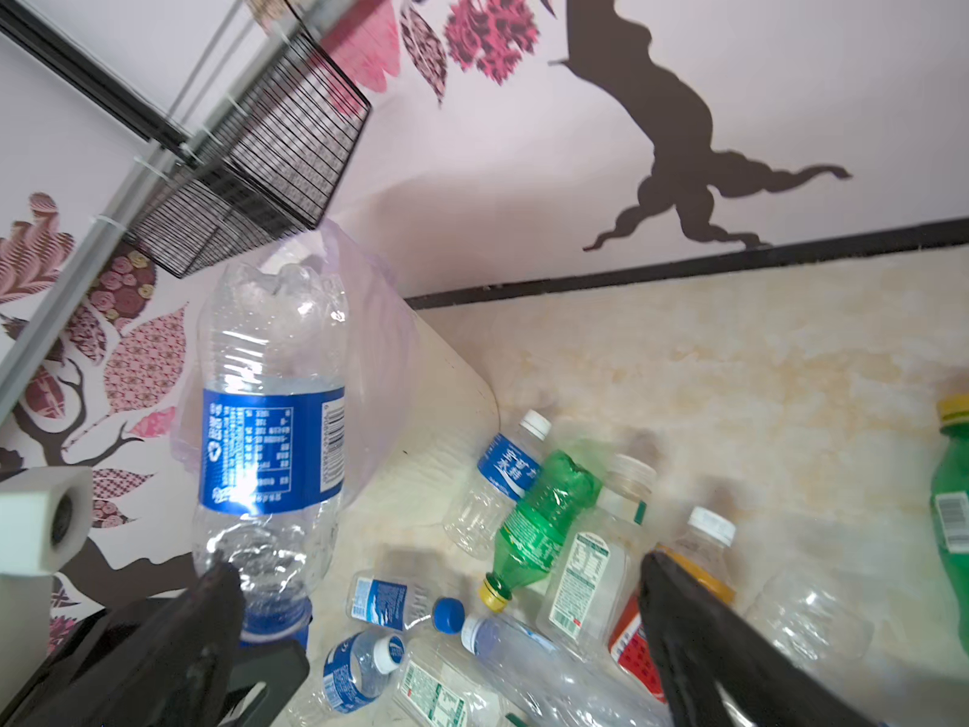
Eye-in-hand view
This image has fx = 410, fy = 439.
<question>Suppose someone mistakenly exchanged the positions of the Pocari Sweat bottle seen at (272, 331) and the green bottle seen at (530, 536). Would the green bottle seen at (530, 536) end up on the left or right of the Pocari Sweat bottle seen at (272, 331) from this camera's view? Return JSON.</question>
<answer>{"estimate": "left"}</answer>
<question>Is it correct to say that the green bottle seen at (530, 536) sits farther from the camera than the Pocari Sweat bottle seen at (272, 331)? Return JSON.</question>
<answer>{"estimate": "yes"}</answer>
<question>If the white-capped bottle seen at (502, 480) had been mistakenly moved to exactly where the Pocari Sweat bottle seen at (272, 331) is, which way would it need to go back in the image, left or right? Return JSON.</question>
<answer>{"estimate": "right"}</answer>
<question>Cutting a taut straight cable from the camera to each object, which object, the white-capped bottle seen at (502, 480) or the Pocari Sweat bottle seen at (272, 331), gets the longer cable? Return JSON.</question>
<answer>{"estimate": "the white-capped bottle"}</answer>
